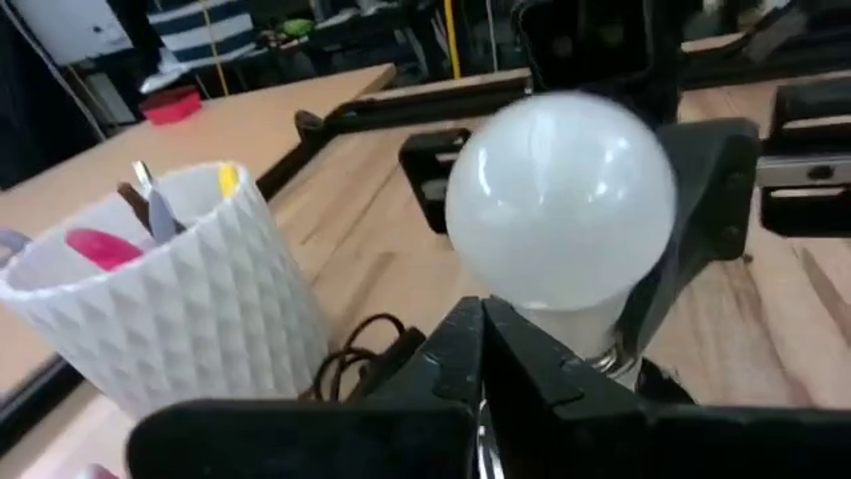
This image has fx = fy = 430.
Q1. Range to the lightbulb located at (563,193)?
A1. Maybe 100 mm.

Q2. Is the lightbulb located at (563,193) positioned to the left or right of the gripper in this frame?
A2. The lightbulb located at (563,193)? right.

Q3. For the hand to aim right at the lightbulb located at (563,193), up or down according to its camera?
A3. Up, toward the lightbulb located at (563,193).

